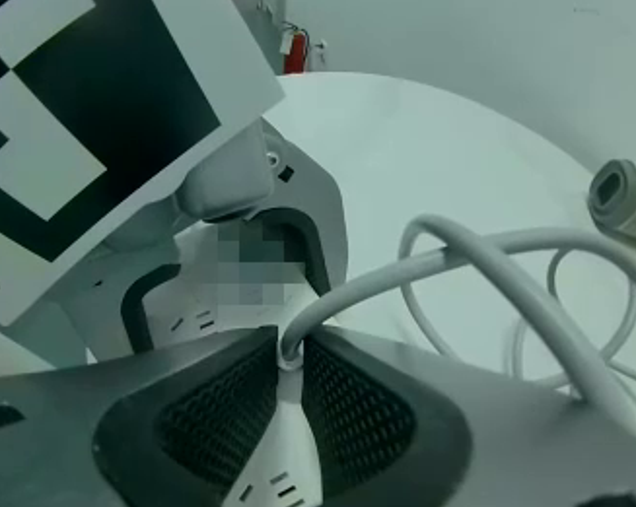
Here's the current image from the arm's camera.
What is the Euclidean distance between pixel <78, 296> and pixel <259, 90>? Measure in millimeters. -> They're about 110 mm apart.
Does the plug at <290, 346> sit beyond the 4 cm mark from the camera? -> yes
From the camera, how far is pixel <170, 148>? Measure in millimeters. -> 59 mm, roughly.
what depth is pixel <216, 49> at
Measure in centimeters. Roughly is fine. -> Estimated at 5 cm.
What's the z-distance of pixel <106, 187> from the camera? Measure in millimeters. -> Approximately 55 mm.
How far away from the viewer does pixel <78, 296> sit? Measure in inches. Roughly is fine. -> 4 in or so.
